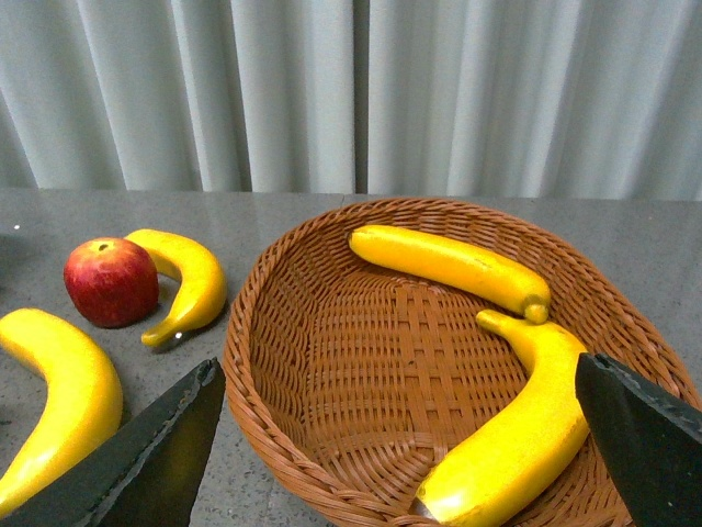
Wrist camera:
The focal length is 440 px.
The camera sees the point at (x=642, y=159) at a depth of 59.3cm.
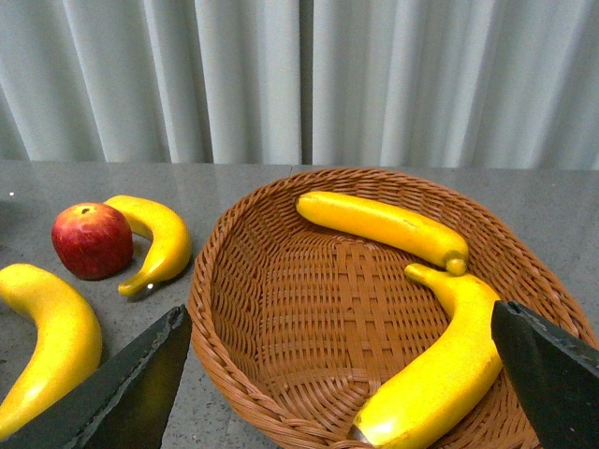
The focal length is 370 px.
The camera sees the curtain seen at (x=281, y=75) at a depth of 57.3cm.
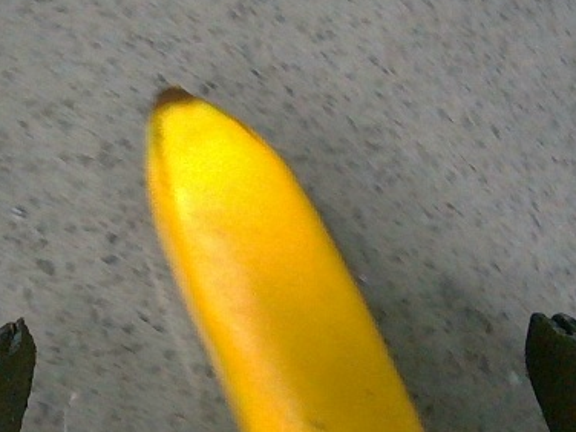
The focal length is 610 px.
The camera sees the banana seen at (x=258, y=282) at a depth of 11.6cm.
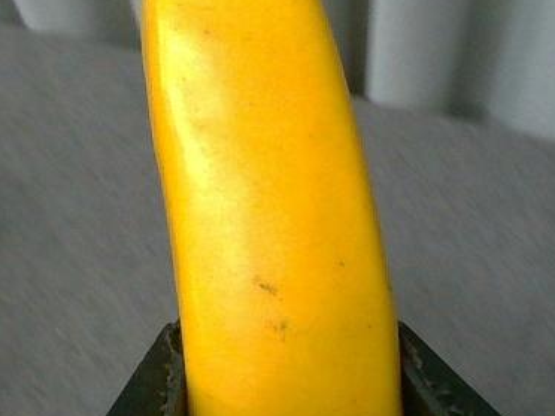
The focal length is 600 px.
The camera sees the point at (x=69, y=121) at a depth of 48.1cm.
